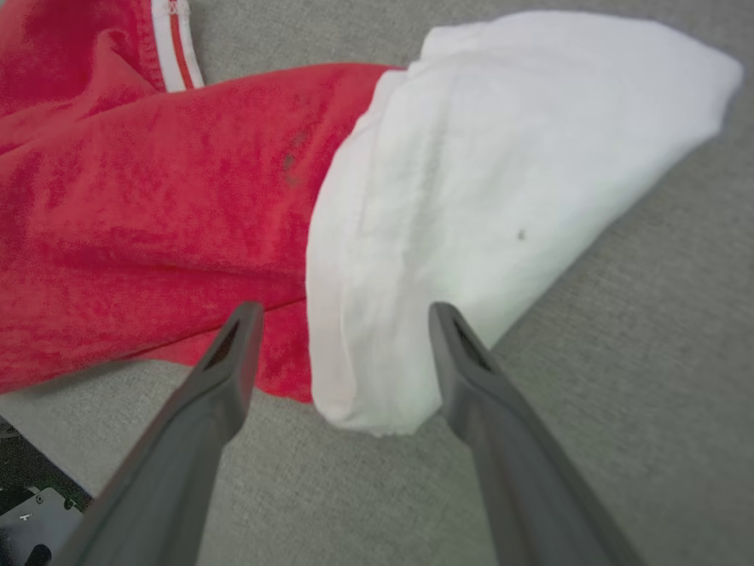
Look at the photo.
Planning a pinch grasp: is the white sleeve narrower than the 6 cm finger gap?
No.
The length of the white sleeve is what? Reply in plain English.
The longest visible dimension of the white sleeve is 12.4 cm.
